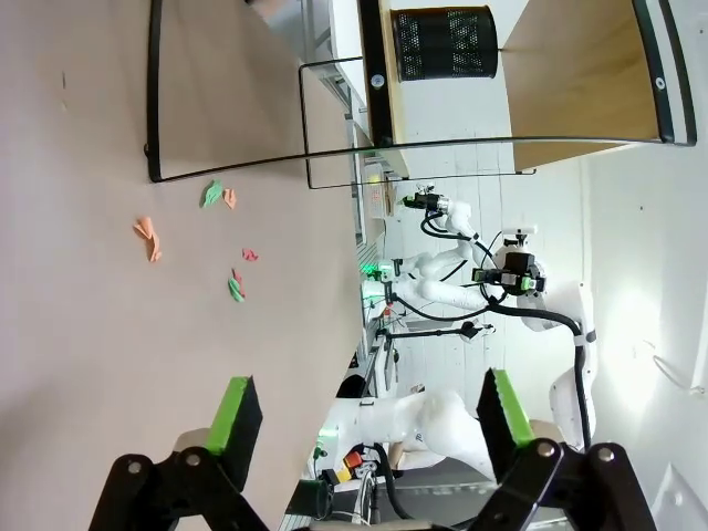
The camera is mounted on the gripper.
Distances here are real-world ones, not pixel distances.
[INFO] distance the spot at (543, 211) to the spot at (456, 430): 128.3 in
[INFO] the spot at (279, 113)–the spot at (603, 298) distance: 141.1 in
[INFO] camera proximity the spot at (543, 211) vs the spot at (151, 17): The spot at (151, 17)
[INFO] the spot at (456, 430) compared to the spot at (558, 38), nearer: The spot at (558, 38)
